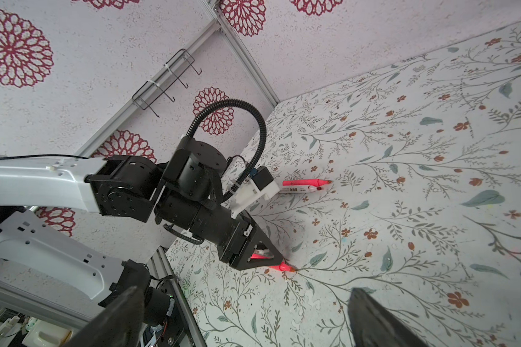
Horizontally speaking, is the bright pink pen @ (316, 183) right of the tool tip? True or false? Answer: true
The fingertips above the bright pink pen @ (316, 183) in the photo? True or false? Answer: false
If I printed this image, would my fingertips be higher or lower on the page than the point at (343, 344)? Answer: higher
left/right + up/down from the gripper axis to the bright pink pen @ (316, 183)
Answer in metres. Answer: 0.143 right, 0.106 down
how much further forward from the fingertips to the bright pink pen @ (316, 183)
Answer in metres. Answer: 0.307
